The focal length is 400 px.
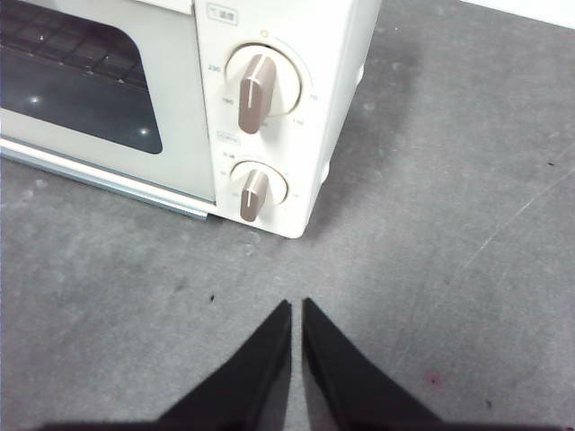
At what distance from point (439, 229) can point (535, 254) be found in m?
0.08

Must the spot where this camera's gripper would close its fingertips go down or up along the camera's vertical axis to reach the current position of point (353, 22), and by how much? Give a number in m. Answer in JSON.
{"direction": "up", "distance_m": 0.110}

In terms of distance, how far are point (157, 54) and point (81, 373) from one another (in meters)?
0.19

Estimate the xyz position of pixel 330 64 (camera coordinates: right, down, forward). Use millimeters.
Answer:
(15, -63, 170)

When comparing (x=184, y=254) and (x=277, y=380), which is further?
(x=184, y=254)

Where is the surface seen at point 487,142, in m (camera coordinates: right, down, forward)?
(0.192, -0.072, 0.406)

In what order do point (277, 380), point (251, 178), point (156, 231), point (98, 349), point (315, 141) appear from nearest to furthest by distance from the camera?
point (277, 380) < point (315, 141) < point (251, 178) < point (98, 349) < point (156, 231)

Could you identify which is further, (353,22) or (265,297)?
(265,297)

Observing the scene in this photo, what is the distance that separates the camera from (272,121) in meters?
0.20

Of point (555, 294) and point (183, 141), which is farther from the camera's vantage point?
point (555, 294)

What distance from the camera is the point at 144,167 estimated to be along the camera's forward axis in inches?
10.95

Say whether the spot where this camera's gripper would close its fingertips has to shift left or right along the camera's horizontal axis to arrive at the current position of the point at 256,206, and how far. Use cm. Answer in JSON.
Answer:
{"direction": "left", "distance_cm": 2.3}

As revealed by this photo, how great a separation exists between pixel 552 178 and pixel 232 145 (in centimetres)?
32.3

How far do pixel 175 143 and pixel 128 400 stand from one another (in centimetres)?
15.6

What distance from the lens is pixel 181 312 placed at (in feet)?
0.91

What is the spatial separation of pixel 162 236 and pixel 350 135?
0.657 feet

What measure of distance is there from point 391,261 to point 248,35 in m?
0.21

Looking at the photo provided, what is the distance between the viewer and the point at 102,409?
0.24 meters

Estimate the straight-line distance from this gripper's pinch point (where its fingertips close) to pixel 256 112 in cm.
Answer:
9.5

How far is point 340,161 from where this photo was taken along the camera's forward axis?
0.37 metres

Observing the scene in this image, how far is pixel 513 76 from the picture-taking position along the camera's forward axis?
0.47 metres

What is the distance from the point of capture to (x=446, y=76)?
46.2 cm

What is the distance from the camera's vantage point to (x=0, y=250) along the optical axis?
0.29m

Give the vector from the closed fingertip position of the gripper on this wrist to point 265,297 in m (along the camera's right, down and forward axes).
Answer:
(-0.022, 0.030, 0.165)

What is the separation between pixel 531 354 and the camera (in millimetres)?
284

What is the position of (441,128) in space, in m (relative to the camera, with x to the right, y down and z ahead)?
(0.149, -0.087, 0.411)

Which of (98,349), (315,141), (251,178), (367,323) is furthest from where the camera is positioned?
(367,323)
